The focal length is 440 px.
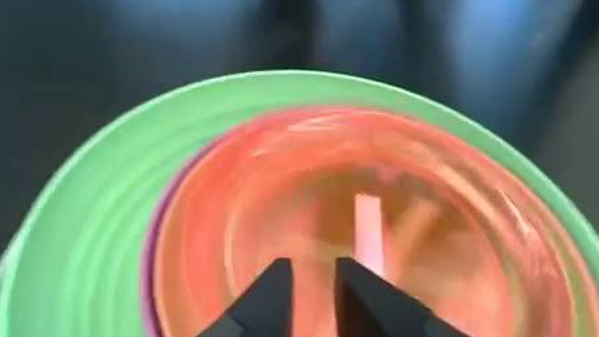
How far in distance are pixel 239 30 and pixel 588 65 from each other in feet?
0.946

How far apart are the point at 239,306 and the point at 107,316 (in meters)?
0.130

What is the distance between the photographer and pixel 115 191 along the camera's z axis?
20.4cm

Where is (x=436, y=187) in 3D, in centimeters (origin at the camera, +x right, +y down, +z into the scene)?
(6.9, 1.0, 22.6)

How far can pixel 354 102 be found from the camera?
0.250 metres

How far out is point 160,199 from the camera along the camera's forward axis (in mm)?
209

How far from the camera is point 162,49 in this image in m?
0.346

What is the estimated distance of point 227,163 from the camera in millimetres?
211

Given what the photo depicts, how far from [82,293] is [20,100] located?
0.191m

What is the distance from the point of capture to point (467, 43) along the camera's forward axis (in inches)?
15.03

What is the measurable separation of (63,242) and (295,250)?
105 mm

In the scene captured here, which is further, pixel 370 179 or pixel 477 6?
pixel 477 6

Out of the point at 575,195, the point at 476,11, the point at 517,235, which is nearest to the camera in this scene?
the point at 517,235

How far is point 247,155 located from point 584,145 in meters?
0.238

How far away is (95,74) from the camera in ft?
1.051

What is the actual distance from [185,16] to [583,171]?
32.4cm

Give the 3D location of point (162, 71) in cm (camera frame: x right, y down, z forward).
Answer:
(-10.4, -7.3, 32.8)

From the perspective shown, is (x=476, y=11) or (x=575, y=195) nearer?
(x=575, y=195)

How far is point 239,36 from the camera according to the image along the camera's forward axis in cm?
36.5

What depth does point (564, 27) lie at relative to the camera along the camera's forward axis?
41.1cm

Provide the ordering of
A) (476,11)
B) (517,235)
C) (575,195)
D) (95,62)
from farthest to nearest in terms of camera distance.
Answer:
1. (476,11)
2. (95,62)
3. (575,195)
4. (517,235)

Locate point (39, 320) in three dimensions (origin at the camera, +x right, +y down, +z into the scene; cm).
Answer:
(-10.2, 5.9, 15.8)

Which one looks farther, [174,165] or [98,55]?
[98,55]
